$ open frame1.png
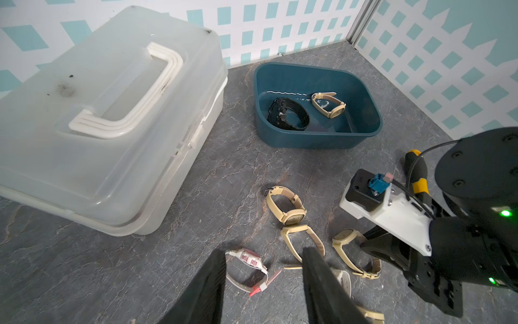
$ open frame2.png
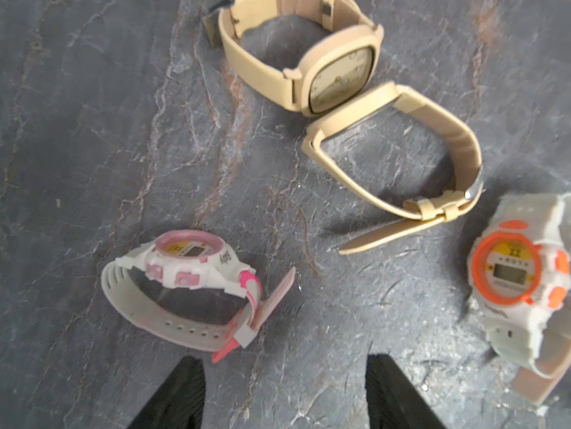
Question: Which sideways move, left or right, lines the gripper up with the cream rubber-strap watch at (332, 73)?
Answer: Right

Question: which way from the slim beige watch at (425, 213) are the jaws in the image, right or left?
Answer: Left

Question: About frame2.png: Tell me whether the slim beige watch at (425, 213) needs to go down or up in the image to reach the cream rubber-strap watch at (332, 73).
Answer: Up

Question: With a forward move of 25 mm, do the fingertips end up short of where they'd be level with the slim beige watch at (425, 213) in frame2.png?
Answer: Yep

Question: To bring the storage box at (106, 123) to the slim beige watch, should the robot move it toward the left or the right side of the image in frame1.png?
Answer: Right

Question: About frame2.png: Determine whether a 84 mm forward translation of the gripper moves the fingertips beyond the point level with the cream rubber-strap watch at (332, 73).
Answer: Yep

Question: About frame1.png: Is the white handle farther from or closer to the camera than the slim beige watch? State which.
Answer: Closer

